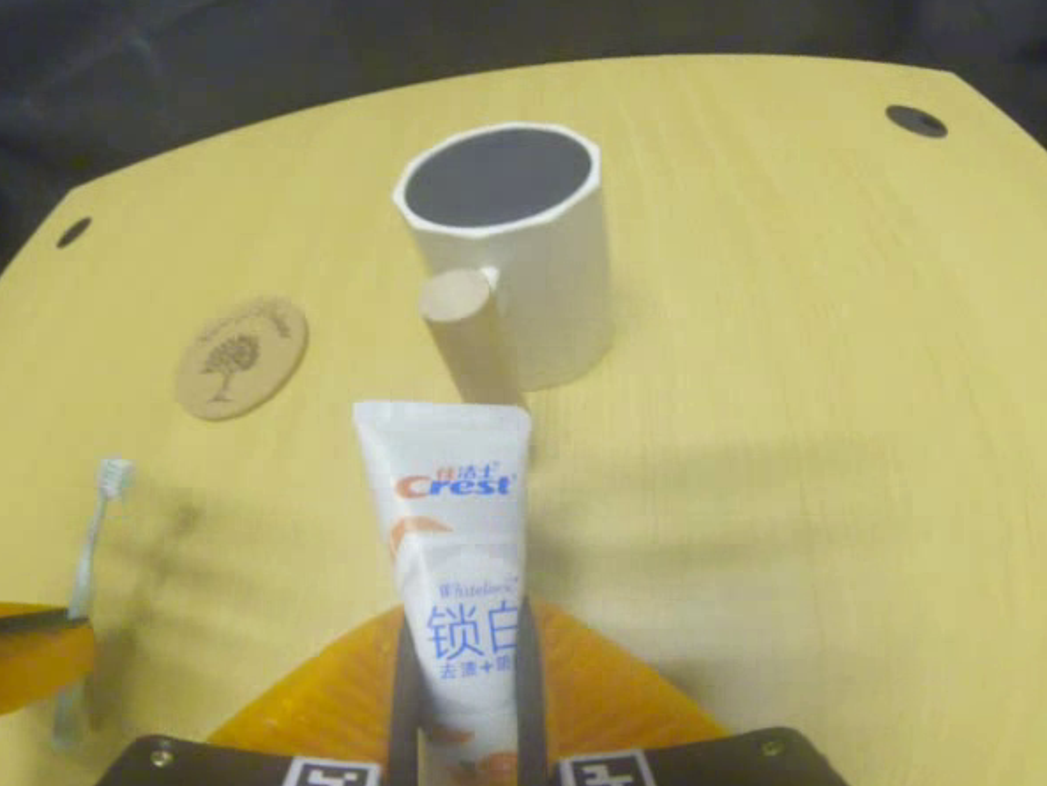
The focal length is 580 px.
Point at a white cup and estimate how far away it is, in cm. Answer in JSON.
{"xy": [518, 246], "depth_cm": 17.5}
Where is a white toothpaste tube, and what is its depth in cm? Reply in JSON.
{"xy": [454, 555], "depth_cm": 12.2}
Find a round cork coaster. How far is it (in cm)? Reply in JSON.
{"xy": [241, 355], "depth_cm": 30.5}
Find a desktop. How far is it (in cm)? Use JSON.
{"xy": [885, 431], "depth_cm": 18.8}
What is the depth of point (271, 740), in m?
0.08
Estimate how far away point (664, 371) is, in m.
0.24
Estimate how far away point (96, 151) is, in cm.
68.8
